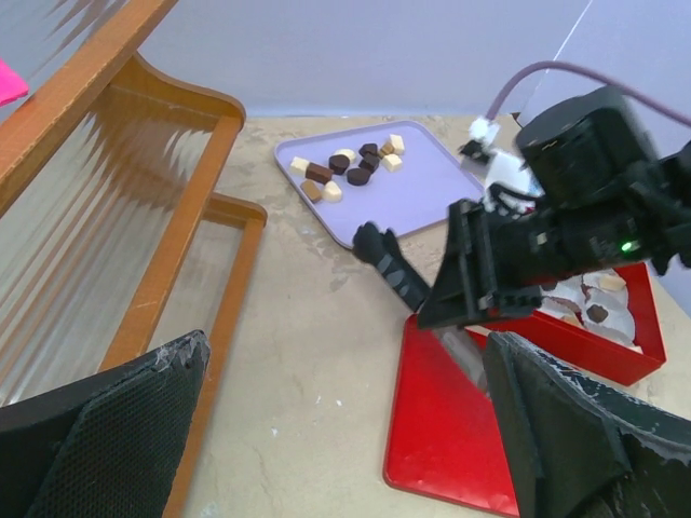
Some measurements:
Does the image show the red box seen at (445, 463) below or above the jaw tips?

below

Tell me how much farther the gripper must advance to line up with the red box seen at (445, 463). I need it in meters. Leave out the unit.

0.084

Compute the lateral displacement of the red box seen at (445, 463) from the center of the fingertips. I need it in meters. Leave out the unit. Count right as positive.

+0.073

